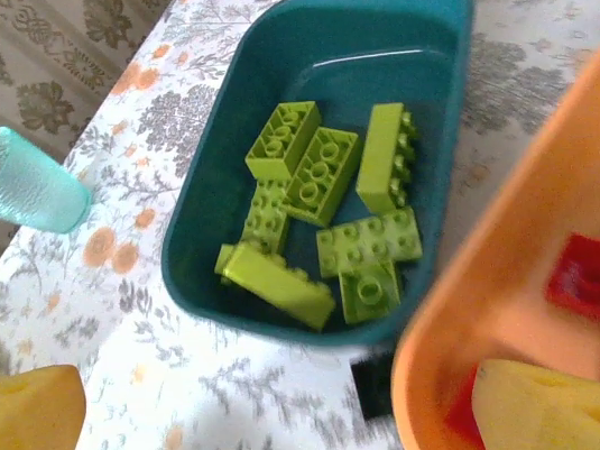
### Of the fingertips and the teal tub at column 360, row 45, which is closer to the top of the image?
the teal tub at column 360, row 45

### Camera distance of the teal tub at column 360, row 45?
337 millimetres

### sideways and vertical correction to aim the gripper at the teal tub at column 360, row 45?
68 millimetres right / 50 millimetres up

